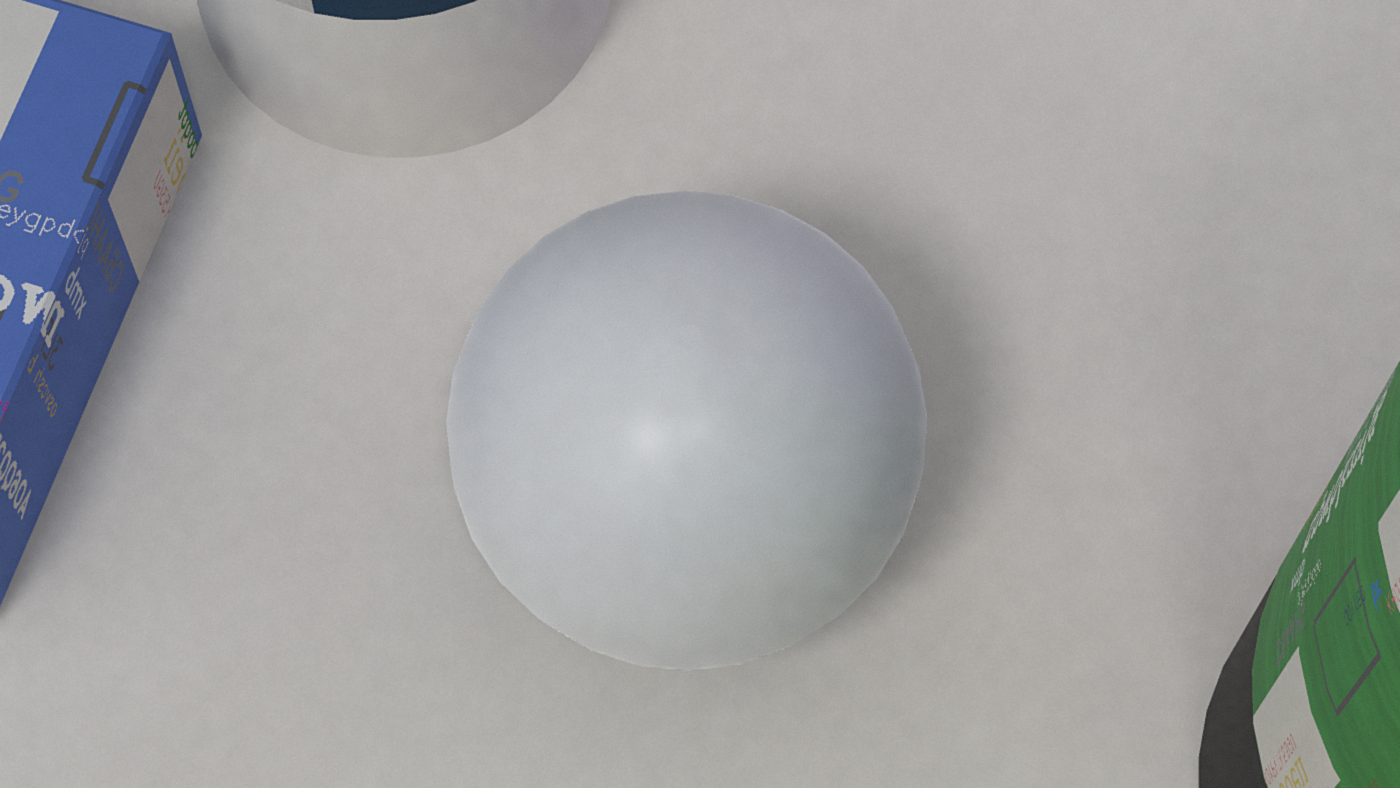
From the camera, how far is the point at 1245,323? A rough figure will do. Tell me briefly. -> 17 inches, roughly.
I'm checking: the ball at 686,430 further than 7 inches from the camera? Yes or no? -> yes
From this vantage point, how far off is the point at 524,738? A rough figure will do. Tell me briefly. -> It's about 16 inches away.
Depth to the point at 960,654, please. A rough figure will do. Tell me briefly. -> Roughly 16 inches from the viewpoint.
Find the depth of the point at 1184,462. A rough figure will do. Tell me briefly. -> 17 inches or so.
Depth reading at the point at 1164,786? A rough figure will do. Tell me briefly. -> The point at 1164,786 sits about 16 inches away.
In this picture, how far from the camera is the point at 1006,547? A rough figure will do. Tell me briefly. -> Estimated at 16 inches.
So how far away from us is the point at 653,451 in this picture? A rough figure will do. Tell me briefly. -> Roughly 14 inches.
